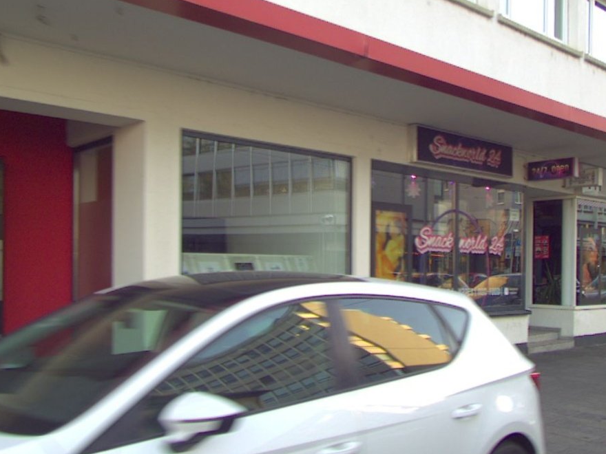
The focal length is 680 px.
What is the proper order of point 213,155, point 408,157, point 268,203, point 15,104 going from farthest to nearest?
1. point 213,155
2. point 268,203
3. point 408,157
4. point 15,104

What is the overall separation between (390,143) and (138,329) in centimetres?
713

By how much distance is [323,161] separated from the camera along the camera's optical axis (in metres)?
9.42

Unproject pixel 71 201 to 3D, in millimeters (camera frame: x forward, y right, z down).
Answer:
(8315, -2832, -296)

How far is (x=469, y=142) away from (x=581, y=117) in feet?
5.18

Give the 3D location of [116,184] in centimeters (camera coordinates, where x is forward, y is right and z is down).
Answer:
(728, -199, -43)

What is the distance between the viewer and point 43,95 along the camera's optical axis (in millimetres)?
6177

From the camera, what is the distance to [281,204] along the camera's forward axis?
10042 millimetres

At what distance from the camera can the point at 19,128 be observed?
312 inches

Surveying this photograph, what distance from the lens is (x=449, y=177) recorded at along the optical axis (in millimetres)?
10197

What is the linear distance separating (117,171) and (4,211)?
5.21 feet

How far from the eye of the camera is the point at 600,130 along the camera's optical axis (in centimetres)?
1026

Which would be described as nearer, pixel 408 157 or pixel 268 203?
pixel 408 157

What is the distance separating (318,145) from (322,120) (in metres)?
0.29

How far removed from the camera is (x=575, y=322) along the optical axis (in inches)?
504

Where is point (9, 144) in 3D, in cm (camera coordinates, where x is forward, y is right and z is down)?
(785, -338, -91)

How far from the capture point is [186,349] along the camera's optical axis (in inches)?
152

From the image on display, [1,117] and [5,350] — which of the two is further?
[1,117]

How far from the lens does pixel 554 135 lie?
422 inches

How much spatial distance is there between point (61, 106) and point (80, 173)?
1987mm

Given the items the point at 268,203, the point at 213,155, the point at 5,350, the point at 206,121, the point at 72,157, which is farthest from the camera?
the point at 213,155

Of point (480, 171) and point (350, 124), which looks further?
point (480, 171)

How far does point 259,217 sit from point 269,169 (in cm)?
72
